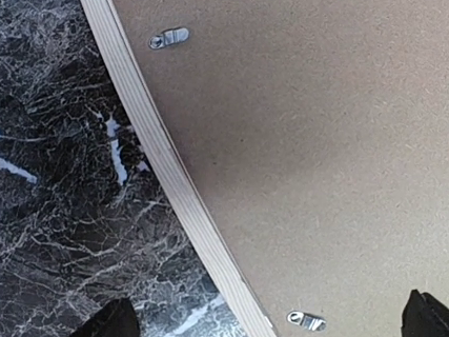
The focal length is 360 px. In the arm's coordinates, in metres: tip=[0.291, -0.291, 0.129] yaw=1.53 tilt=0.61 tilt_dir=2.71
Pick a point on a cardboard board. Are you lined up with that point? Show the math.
Cardboard board: pixel (362, 137)
Going straight down, the gripper lands at: (220, 249)
Error right in the picture ≈ 0.092 m
Error up in the picture ≈ 0.068 m
Picture right, in the arm's axes = (cos(yaw), sin(yaw)) = (cos(1.53), sin(1.53)) = (0.041, 0.999)
Picture up, in the arm's axes = (-sin(yaw), cos(yaw)) = (-0.999, 0.041)
Move = error right × picture right + error up × picture up = 0.092 × (0.041, 0.999) + 0.068 × (-0.999, 0.041) = (-0.064, 0.095) m
New position = tip + move = (0.291, -0.291) + (-0.064, 0.095) = (0.227, -0.196) m
Distance to move = √((-0.064)² + 0.095²) = 0.115 m
Lined up (within 0.02 m)? 0.115 ≥ 0.02, so no
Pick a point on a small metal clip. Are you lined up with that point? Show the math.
Small metal clip: pixel (312, 322)
Going straight down, the gripper lands at: (220, 249)
Error right in the picture ≈ 0.058 m
Error up in the picture ≈ -0.054 m
Picture right, in the arm's axes = (cos(yaw), sin(yaw)) = (cos(1.53), sin(1.53)) = (0.041, 0.999)
Picture up, in the arm's axes = (-sin(yaw), cos(yaw)) = (-0.999, 0.041)
Move = error right × picture right + error up × picture up = 0.058 × (0.041, 0.999) + (-0.054) × (-0.999, 0.041) = (0.056, 0.056) m
New position = tip + move = (0.291, -0.291) + (0.056, 0.056) = (0.347, -0.235) m
Distance to move = √(0.056² + 0.056²) = 0.079 m
Lined up (within 0.02 m)? 0.079 ≥ 0.02, so no
